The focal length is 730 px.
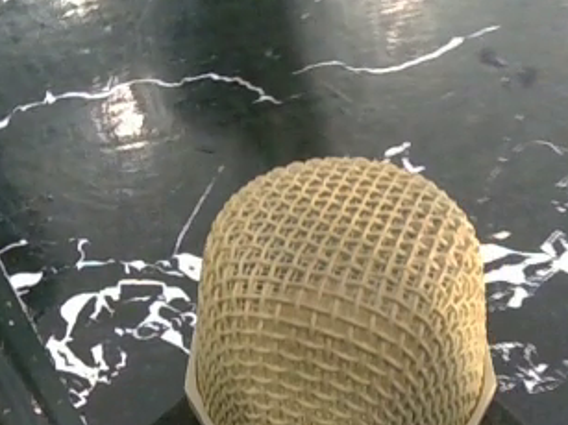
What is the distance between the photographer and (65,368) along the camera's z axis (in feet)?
0.77

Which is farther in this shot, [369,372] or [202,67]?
[202,67]

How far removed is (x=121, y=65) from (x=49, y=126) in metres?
0.03

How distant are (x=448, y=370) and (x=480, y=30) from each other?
0.371ft

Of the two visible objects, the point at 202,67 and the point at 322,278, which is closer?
the point at 322,278

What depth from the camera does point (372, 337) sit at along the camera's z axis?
0.10 metres

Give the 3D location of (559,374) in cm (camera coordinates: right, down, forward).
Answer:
(10.1, 5.9, 25.3)

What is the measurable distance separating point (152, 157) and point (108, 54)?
2.9cm

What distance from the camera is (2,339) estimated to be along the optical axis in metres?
0.23

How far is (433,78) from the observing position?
0.20 meters

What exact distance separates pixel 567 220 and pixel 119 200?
0.443 feet

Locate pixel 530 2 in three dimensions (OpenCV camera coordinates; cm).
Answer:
(6.4, -5.4, 18.8)

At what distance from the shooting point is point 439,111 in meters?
0.20

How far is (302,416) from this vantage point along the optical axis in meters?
0.11

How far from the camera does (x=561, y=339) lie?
0.805ft

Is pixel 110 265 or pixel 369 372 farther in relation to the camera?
pixel 110 265

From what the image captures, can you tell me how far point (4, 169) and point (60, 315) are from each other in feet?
0.16

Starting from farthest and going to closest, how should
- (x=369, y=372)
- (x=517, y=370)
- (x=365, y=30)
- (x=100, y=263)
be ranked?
(x=517, y=370)
(x=100, y=263)
(x=365, y=30)
(x=369, y=372)

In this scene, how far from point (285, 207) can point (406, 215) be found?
0.061 ft

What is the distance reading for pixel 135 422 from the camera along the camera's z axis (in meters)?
0.25

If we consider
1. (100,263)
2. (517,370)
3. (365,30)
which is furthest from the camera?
(517,370)

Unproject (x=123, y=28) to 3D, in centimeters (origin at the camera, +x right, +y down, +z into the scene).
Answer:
(-3.9, -4.4, 18.5)

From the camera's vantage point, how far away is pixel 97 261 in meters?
0.22
